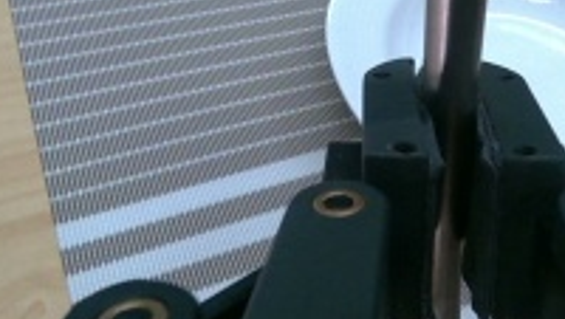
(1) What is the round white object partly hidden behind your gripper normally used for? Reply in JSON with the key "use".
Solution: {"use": "holding or serving food"}
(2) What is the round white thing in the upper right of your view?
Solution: It is a white plate.
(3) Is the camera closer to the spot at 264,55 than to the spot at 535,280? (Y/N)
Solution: N
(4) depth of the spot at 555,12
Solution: 0.327 meters
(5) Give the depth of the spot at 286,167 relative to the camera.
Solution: 0.276 meters
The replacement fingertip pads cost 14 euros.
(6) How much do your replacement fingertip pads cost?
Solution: The replacement fingertip pads cost 14 euros.
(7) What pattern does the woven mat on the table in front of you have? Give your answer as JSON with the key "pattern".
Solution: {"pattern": "stripes"}
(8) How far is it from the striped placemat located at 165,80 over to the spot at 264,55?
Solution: 0.050 meters
